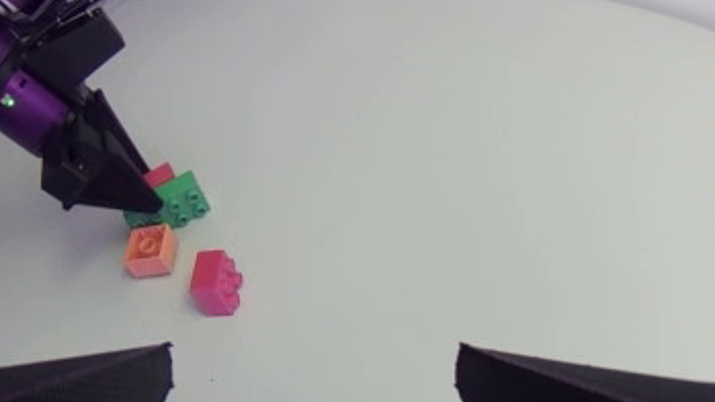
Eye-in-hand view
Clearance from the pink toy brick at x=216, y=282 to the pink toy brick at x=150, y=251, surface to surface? 4 cm
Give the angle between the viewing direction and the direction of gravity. 43 deg
